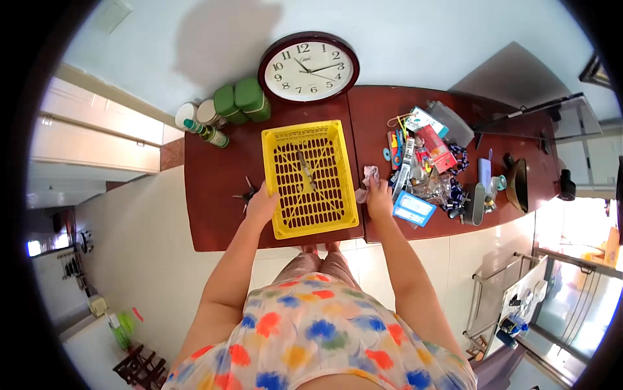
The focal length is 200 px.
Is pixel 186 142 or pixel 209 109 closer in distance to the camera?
pixel 209 109

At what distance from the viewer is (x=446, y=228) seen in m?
0.675

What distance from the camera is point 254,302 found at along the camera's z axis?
0.304 m

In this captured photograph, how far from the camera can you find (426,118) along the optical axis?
57.7 cm

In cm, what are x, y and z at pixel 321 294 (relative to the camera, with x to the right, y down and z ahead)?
(-1.6, 17.4, 34.7)

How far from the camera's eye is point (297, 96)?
1.902 ft

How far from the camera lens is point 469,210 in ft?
2.079

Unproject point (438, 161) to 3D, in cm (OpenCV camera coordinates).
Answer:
(33.4, -12.3, 54.0)

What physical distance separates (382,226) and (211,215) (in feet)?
1.917

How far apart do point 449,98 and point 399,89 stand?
24.5 centimetres

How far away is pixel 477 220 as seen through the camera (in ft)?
1.990

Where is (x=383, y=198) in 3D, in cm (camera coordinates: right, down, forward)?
(16.1, -0.7, 57.7)

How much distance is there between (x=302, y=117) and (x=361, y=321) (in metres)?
0.619

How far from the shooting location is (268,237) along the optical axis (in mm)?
638

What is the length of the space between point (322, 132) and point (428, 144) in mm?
348

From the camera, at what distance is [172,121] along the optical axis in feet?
1.640

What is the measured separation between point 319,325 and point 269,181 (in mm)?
378

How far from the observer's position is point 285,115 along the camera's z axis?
630 mm

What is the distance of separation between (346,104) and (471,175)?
582mm
